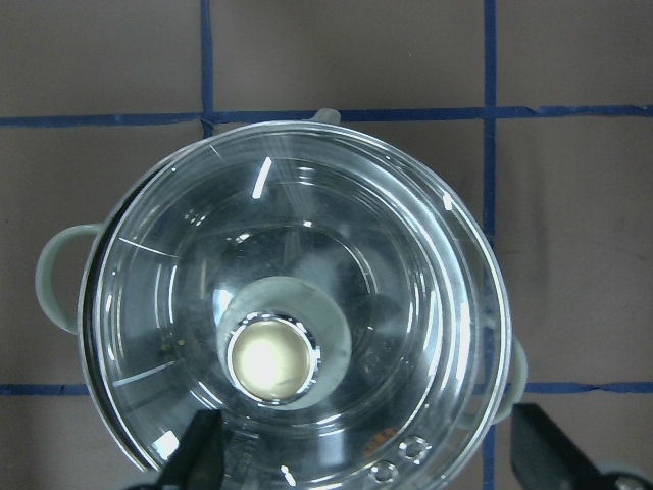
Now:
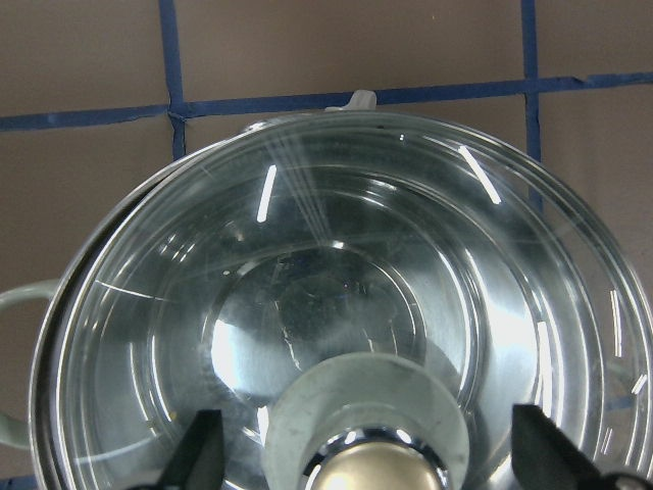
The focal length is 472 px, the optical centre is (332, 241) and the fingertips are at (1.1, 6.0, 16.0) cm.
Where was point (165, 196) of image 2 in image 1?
[177, 169]
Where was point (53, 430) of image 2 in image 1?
[93, 320]
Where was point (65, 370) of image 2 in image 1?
[104, 277]
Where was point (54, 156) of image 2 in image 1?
[117, 146]
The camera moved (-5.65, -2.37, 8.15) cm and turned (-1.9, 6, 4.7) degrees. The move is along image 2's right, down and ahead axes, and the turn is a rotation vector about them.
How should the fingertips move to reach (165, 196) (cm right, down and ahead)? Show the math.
Same point in image 1: (177, 169)
Lens distortion: small
Without the rotation = (177, 169) rotated by (1.9, -6, -4.7) degrees = (113, 165)
Shift in x = 113 - 165 = -52 px
Pixels from centre = 113 - 332 = -219 px
Depth = (focal length × move right - pixels from centre × move ahead) / shift = (472 × (-5.65) - (-219) × 8.15) / (-52) = (-2666.8 - (-1784.85)) / (-52) = -881.95 / (-52) = 17.0 cm
Right of the camera = (x - centre x) × depth / focal length = (165 - 332) × 17.0 / 472 = -6.0 cm
Down from the camera = (y - centre y) × depth / focal length = (196 - 241) × 17.0 / 472 = -1.6 cm
From the fingertips = (right, down, depth) - fingertips = (-6.0, -1.6, 17.0) - (1.1, 6.0, 16.0) = (-7.1, -7.6, 1.0) cm
Would closing now pinch that exact spot? no
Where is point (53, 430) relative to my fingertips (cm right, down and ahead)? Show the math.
Same point in image 1: (93, 320)
Lens distortion: small
Without the rotation = (93, 320) rotated by (1.9, -6, -4.7) degrees = (36, 331)
Shift in y = 331 - 430 = -99 px
Pixels from centre = 331 - 241 = 90 px
Depth = (focal length × move down - pixels from centre × move ahead) / shift = (472 × (-2.37) - 90 × 8.15) / (-99) = (-1118.64 - 733.5) / (-99) = -1852.14 / (-99) = 18.7 cm
Right of the camera = (x - centre x) × depth / focal length = (53 - 332) × 18.7 / 472 = -11.1 cm
Down from the camera = (y - centre y) × depth / focal length = (430 - 241) × 18.7 / 472 = 7.5 cm
From the fingertips = (right, down, depth) - fingertips = (-11.1, 7.5, 18.7) - (1.1, 6.0, 16.0) = (-12.2, 1.5, 2.7) cm
Would closing now pinch that exact spot? no
